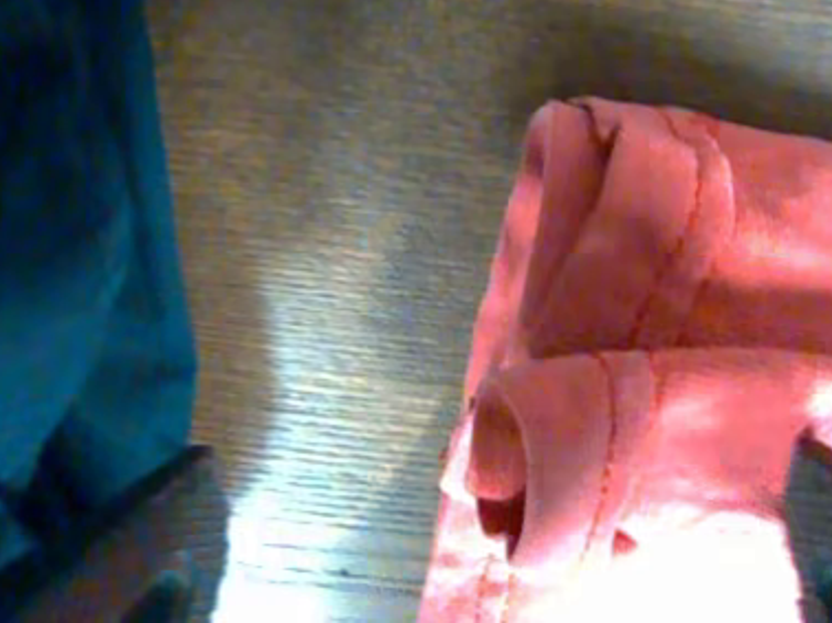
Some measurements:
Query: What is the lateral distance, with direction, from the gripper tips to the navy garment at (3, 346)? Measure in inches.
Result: left 3.2 in
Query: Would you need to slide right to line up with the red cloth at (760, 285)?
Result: yep
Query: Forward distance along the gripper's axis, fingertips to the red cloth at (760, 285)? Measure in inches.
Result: ~0.7 in
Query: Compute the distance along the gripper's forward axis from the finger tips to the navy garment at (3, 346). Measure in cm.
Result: ~2.3 cm
